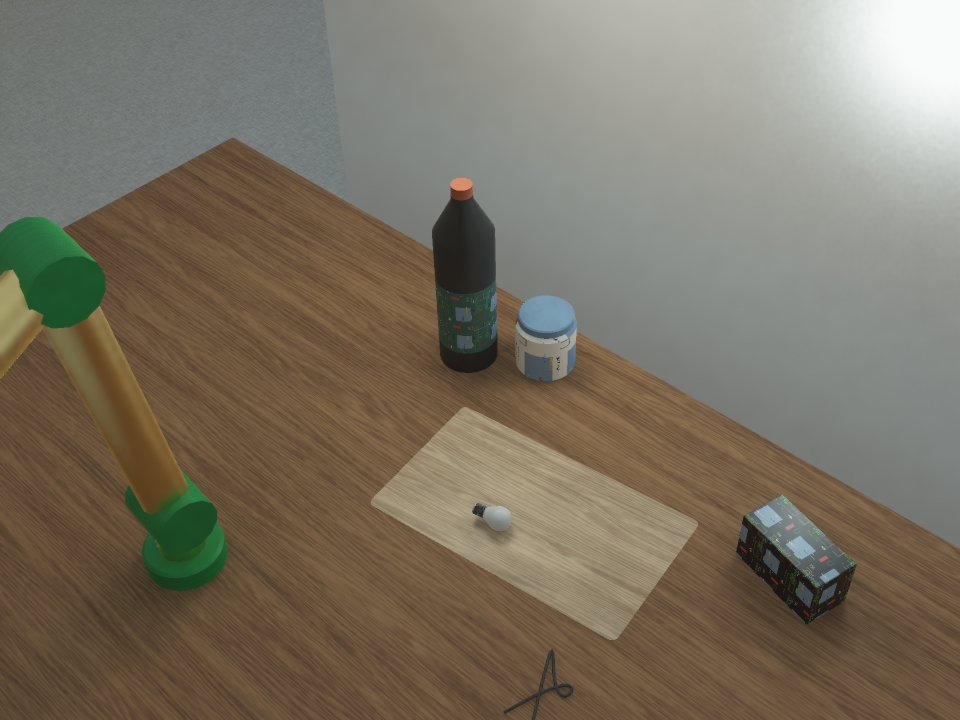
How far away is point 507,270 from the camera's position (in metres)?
2.307

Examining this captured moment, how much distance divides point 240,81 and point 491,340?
2.212 m

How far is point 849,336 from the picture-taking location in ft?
5.853

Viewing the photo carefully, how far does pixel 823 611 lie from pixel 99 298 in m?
0.913

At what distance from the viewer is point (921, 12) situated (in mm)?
1426

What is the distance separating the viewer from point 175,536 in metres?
1.398

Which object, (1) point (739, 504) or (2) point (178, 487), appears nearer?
(2) point (178, 487)

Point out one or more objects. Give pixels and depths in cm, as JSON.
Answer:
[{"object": "bulb", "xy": [493, 516], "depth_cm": 150.4}, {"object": "jar", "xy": [546, 338], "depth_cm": 166.0}]

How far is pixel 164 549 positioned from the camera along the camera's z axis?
1397 millimetres

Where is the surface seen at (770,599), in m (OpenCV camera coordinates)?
(0.359, 0.296, 1.435)

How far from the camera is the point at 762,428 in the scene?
2034mm

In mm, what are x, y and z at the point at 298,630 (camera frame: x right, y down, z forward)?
(-222, 331, 1421)

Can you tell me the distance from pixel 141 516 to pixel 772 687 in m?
0.776

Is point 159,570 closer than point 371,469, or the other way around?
point 159,570

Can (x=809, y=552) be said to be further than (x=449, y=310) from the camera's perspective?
No

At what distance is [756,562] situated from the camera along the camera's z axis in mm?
1451

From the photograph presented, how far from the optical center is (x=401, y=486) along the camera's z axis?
5.191 feet

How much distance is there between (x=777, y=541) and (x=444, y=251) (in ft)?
1.907
